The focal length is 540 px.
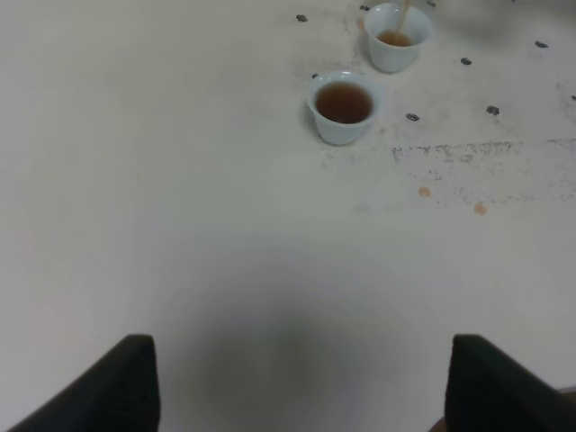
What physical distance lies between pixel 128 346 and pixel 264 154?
1.042ft

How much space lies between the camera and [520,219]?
0.397 m

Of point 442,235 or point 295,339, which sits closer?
point 295,339

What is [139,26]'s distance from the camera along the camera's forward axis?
489mm

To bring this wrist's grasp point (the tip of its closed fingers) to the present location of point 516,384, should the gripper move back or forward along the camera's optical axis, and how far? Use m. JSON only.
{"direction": "back", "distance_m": 0.028}

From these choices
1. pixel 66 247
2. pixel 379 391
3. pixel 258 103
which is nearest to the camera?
pixel 379 391

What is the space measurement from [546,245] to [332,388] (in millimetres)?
186

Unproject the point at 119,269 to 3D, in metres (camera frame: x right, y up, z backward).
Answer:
(-0.113, -0.033, -0.358)

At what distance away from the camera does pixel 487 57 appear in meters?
0.491

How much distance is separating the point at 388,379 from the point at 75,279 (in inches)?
8.13

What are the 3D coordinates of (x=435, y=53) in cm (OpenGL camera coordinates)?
(12.7, 14.8, -49.1)

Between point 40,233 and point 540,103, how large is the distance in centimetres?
40.2

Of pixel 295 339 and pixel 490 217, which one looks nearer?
pixel 295 339

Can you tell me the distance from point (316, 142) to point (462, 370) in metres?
0.327

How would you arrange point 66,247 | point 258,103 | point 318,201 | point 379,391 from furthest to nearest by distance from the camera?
point 258,103
point 318,201
point 66,247
point 379,391

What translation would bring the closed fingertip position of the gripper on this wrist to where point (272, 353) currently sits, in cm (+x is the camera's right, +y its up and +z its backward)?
(-1.6, -5.2, -21.0)

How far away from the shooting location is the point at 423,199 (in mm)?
402

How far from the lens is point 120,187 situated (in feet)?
1.291

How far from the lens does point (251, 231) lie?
0.380 meters

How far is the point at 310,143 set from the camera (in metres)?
0.426

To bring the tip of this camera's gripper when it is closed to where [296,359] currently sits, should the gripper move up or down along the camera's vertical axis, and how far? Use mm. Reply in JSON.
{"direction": "down", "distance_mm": 55}

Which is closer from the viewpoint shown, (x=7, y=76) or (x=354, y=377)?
(x=354, y=377)

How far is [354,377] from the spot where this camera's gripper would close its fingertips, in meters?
0.218

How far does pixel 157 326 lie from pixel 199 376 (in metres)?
0.042

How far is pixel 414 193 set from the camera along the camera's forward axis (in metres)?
0.405

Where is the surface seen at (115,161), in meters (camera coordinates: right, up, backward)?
(-0.131, 0.043, -0.406)

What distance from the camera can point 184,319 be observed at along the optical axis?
34.2 centimetres
